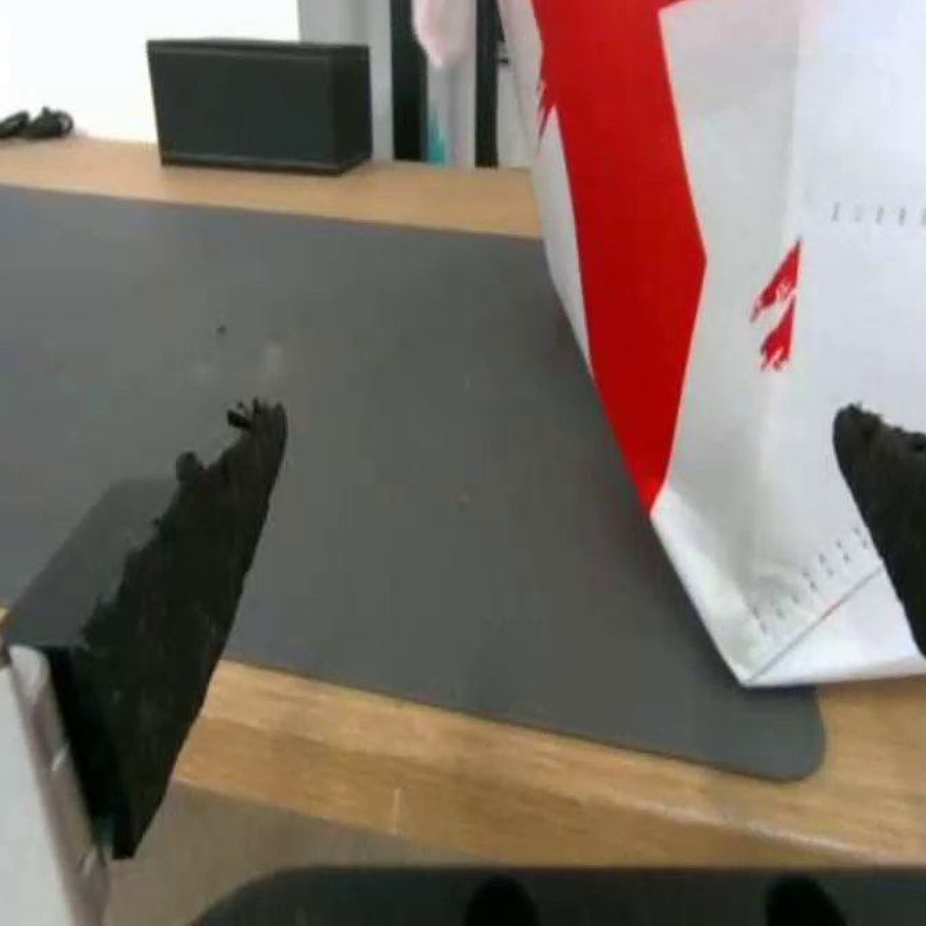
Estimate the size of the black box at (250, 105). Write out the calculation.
True size ~ 22.8 cm
Endpoints: (154, 101), (370, 110)
Size in the image = sqrt((370 - 154)**2 + (110 - 101)**2) = 216 px
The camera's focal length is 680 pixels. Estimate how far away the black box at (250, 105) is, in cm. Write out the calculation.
Distance from the camera = focal length * true size / size in the image = 680 * 22.8 / 216 = 71.8 cm
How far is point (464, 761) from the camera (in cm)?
18.4
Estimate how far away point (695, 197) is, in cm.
18.3
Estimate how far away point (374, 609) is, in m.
0.22
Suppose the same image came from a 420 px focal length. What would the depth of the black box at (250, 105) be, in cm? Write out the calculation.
Distance from the camera = focal length * true size / size in the image = 420 * 22.8 / 216 = 44.3 cm
